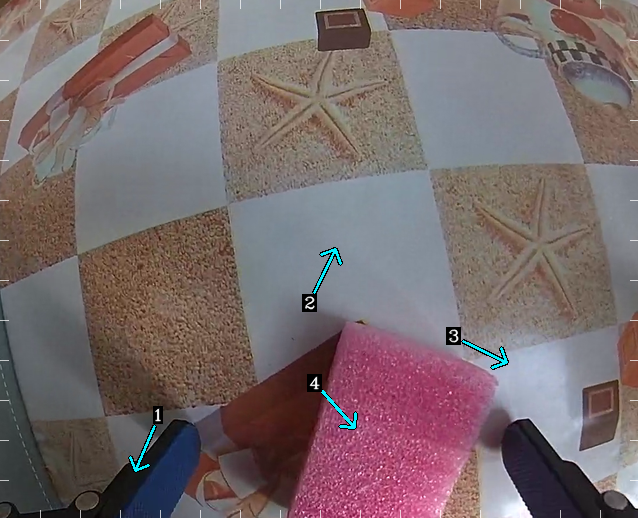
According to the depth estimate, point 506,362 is 9.9 centimeters from the camera.
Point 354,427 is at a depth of 8.3 centimeters.
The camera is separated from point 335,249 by 10.8 centimeters.
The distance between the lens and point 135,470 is 7.1 centimeters.
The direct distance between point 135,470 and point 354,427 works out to 5.9 centimeters.
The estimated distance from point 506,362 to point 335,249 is 6.5 centimeters.
